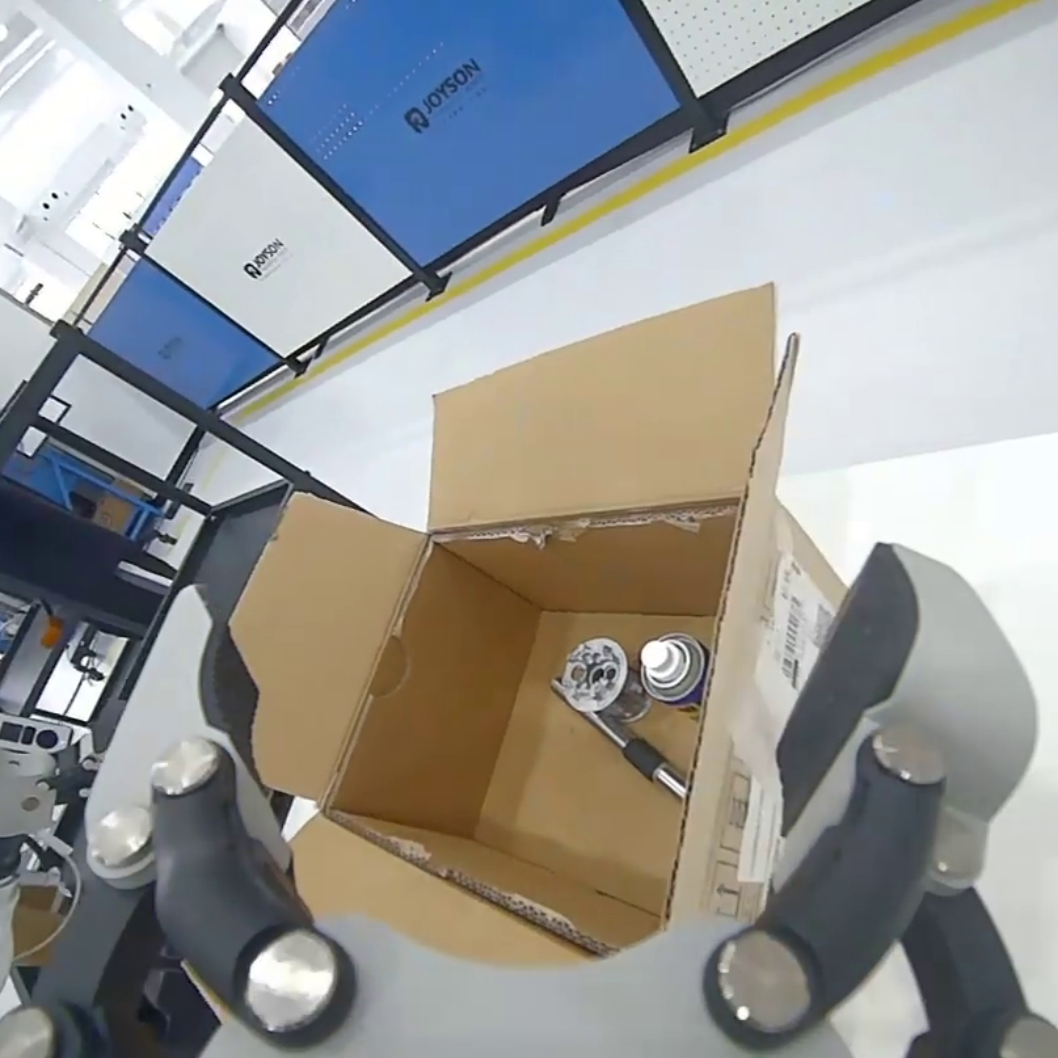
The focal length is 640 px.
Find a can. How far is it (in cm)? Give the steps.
Location: (673, 664)
Endpoints: (674, 633), (674, 707)
Apparent span = 707 - 633 = 74 px
True span ≈ 4.3 cm
Depth = focal length * true span / apparent span = 640 * 4.3 / 74 = 37.2 cm
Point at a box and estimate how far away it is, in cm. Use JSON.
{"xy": [603, 480], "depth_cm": 40.8}
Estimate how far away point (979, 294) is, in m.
1.210
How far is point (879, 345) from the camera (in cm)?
130.7
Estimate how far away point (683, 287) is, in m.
1.823
